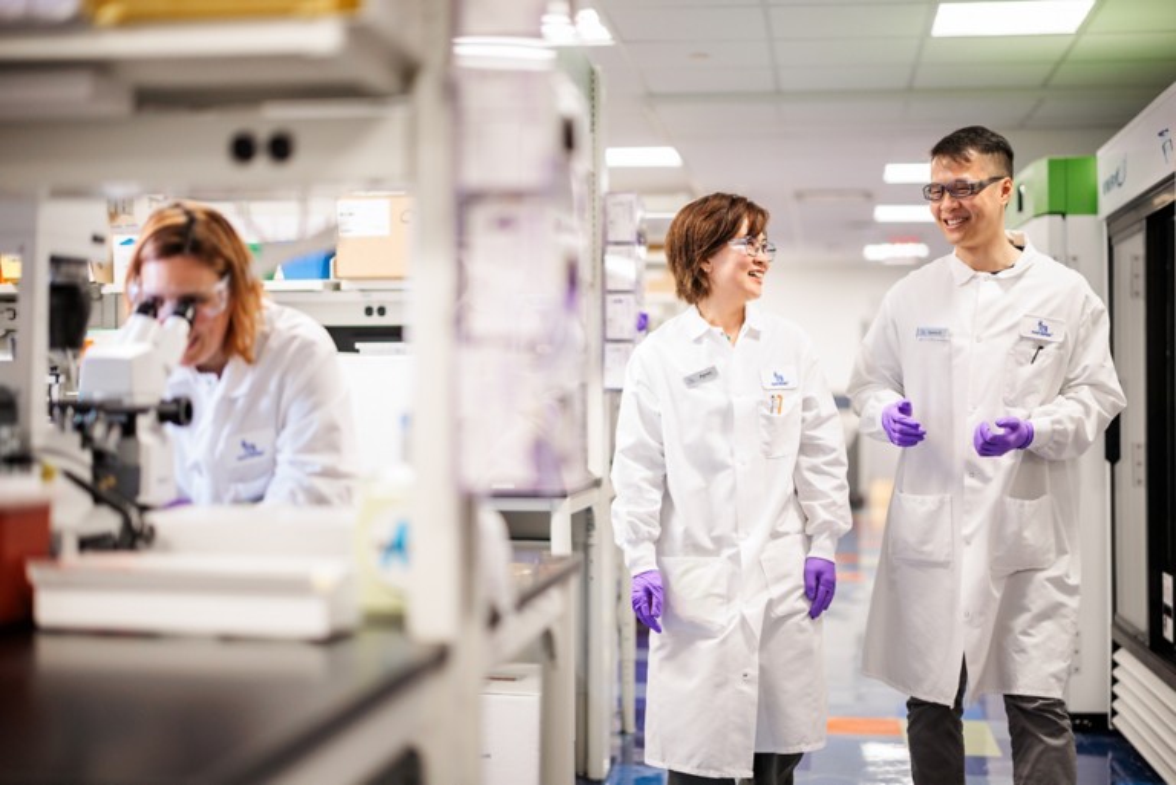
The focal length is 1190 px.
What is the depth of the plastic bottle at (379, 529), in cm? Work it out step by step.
Edges: (384, 467), (380, 616)
Physical span ~ 18.4 cm
Apparent span = sqrt((384 - 380)**2 + (616 - 467)**2) = 149 px
Distance from the camera = focal length * physical span / apparent span = 1190 * 18.4 / 149 = 147.0 cm
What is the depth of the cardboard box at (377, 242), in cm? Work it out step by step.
Edges: (373, 194), (373, 279)
Physical span ~ 25.2 cm
Apparent span = 279 - 194 = 85 px
Distance from the camera = focal length * physical span / apparent span = 1190 * 25.2 / 85 = 352.8 cm
